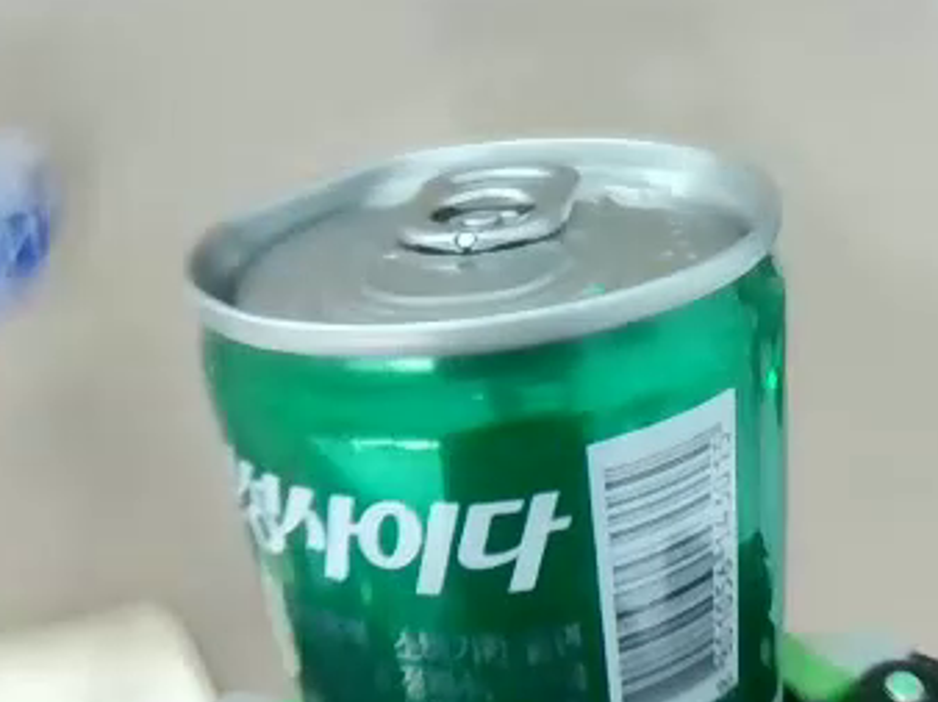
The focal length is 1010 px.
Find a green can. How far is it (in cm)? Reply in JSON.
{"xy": [498, 362], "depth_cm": 8.0}
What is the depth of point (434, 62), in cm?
31.9
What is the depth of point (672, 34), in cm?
31.1
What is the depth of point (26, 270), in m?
0.34
